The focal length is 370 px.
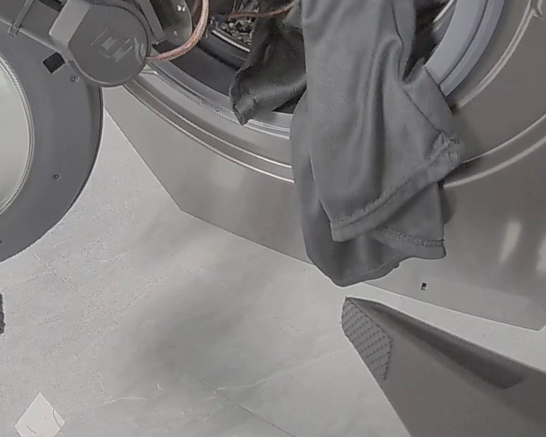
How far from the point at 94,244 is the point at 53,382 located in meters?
0.29

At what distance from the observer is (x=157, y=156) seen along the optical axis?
1.692 feet

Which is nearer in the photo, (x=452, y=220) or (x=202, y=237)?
(x=452, y=220)

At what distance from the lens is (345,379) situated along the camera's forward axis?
498 millimetres

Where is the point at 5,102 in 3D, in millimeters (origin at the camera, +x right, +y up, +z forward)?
(-265, 106, 289)

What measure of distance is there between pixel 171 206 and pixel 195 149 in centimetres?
32.4

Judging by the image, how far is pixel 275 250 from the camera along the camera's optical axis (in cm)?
61.7

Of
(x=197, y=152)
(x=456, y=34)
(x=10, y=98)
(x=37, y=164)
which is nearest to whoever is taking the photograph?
(x=456, y=34)

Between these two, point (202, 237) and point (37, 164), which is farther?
point (202, 237)

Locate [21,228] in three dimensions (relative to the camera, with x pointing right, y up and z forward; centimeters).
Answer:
(-31.2, -2.8, 39.9)

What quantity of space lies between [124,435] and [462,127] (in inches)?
22.82

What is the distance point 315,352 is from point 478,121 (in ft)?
1.27

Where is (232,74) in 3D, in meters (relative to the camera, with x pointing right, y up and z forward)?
(-0.037, 0.145, 0.354)

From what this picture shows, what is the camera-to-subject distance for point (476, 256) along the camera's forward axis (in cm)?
35.7

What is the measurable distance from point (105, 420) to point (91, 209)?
46.8 cm

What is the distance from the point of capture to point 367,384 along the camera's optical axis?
0.49 metres

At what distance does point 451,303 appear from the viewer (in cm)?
47.8

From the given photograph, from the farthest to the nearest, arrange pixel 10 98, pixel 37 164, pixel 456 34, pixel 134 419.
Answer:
pixel 134 419, pixel 37 164, pixel 10 98, pixel 456 34

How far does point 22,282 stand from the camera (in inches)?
28.28

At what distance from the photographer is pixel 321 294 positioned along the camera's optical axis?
56.9cm

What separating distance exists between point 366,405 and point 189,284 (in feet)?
1.09

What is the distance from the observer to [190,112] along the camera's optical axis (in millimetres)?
386

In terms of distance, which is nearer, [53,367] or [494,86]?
[494,86]
